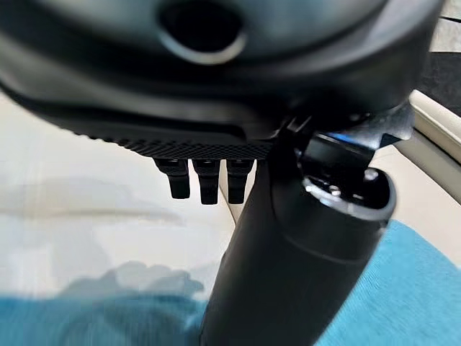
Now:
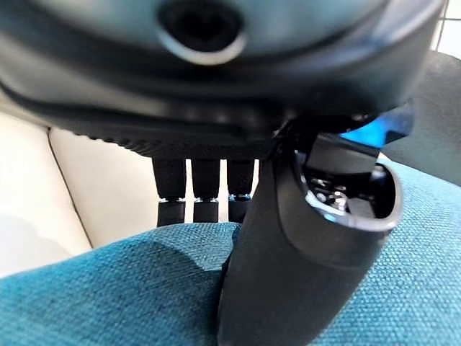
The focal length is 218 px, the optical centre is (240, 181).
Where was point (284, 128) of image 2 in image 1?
on the gripper
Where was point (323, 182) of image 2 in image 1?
moved
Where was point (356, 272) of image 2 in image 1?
on the gripper
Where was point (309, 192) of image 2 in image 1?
moved
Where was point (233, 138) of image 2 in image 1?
on the gripper
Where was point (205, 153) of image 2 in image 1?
on the gripper
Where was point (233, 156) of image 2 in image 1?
on the gripper
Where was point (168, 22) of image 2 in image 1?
on the gripper
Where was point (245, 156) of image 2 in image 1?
on the gripper
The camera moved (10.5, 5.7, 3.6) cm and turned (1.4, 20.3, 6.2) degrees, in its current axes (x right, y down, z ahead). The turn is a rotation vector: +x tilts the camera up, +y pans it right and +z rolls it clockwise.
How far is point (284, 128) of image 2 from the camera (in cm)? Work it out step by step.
In image 1: it moves with the camera, so can't triangulate
Depth by eye ~ 6.4 cm
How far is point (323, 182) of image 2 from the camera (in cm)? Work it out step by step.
In image 1: it moved, so can't triangulate
Depth by eye ~ 7.2 cm
